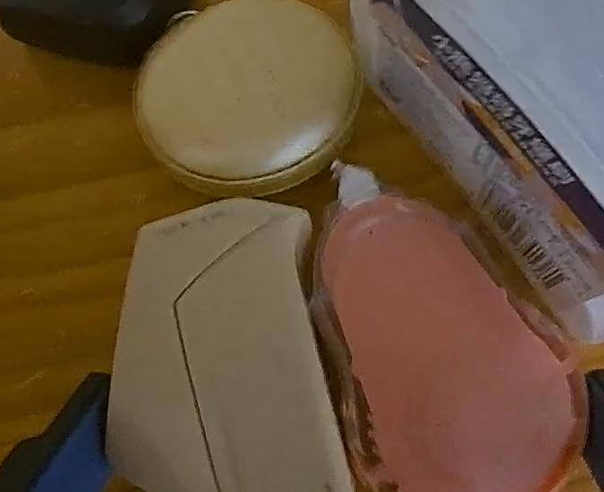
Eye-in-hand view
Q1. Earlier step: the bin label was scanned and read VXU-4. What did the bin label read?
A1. VXU-4

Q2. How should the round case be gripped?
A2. Gently, by its opposite edges

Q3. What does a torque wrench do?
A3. It tightens a bolt or nut to a set torque.

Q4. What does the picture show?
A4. A round cream case, an angular off-white case, a pink item with a clear edge and a printed box with a barcode lie on a wooden surface.

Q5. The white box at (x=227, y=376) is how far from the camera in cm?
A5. 9.4 cm

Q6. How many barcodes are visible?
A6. There is one barcode visible.

